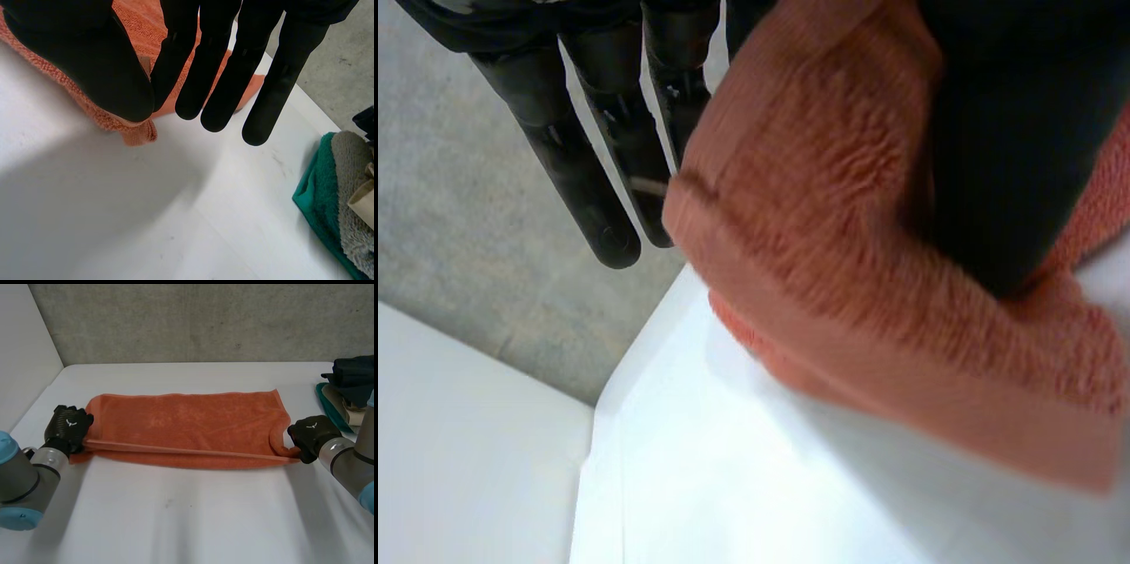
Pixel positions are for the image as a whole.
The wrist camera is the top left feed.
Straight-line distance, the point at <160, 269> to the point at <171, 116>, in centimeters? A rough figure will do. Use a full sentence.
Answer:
The real-world distance between the point at <160, 269> and the point at <171, 116> is approximately 13 cm.
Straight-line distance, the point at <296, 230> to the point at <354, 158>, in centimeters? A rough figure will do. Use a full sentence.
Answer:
The real-world distance between the point at <296, 230> and the point at <354, 158> is approximately 11 cm.
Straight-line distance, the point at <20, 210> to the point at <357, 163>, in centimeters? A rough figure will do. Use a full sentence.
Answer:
The real-world distance between the point at <20, 210> and the point at <357, 163> is approximately 31 cm.
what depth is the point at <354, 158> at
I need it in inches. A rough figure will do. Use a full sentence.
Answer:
The depth of the point at <354, 158> is 10 in.
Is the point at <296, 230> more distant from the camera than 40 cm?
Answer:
nope
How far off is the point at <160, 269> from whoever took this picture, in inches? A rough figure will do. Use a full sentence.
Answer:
The distance from the camera to the point at <160, 269> is 6 in.
